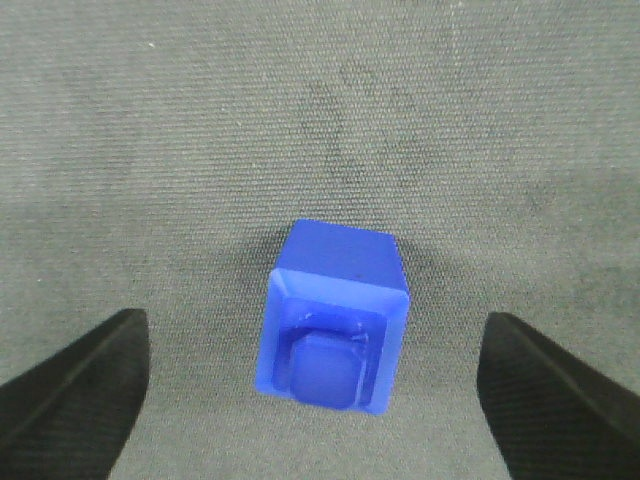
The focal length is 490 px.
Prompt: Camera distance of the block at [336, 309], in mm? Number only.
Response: 152

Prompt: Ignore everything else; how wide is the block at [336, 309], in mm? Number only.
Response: 44

